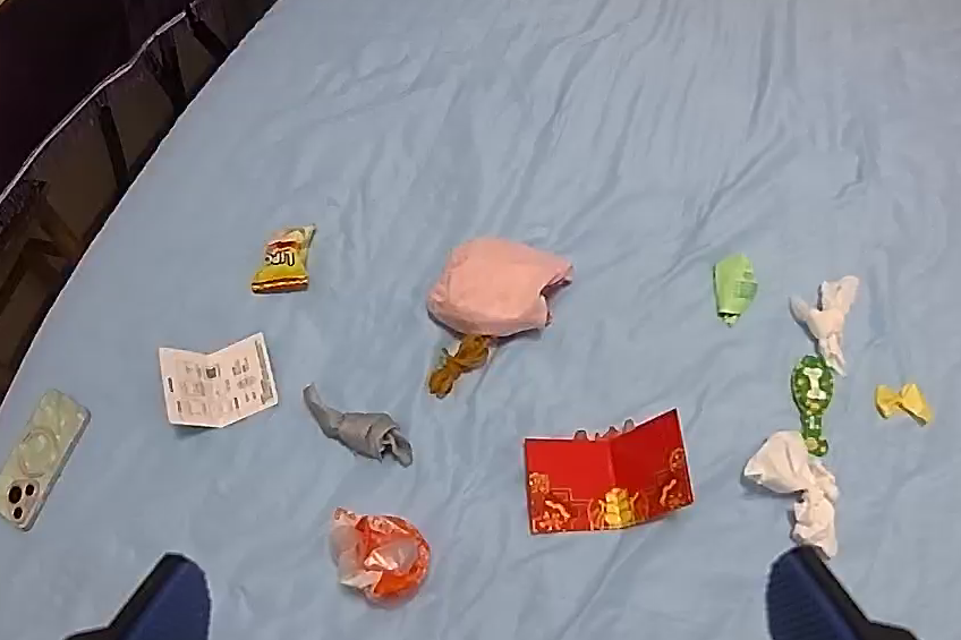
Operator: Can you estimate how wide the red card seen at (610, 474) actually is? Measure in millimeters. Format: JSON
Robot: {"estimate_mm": 94}
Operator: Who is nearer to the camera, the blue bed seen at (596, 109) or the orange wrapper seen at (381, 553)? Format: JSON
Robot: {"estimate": "orange wrapper"}
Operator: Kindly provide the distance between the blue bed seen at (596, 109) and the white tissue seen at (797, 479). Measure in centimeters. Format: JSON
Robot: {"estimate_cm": 52.4}
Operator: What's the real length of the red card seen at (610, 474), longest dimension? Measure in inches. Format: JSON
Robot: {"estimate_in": 5.7}
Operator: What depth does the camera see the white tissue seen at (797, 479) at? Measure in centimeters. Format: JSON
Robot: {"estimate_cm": 59.8}
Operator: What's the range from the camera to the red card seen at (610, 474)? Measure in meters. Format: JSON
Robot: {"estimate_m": 0.630}
